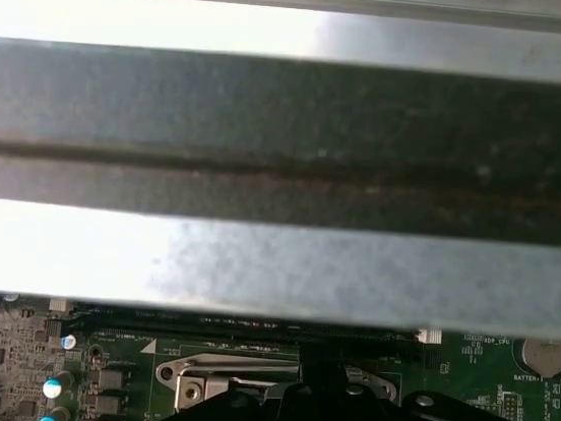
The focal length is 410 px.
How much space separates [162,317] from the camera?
17.5cm

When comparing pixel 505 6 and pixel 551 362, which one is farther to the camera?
pixel 505 6

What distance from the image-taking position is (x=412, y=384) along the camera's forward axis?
0.564 feet

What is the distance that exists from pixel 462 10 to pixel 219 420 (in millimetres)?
223

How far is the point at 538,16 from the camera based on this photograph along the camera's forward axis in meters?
0.208

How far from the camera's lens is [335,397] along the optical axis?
110 millimetres

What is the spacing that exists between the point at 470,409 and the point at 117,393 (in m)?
0.141

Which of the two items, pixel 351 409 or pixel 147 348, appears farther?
pixel 147 348

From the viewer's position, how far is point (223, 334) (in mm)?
171

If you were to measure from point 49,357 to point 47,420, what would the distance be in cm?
2.5

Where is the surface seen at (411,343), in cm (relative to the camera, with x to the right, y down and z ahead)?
(5.4, 5.5, 16.6)

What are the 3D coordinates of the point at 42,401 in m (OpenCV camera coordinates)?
(-0.102, 0.082, 0.175)

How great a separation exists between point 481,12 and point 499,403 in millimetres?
193

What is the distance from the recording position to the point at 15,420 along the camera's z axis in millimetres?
175

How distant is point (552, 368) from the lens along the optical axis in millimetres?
165

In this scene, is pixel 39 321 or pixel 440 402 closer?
pixel 440 402

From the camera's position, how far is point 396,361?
0.172 meters

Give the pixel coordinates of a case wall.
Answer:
[298, 155]
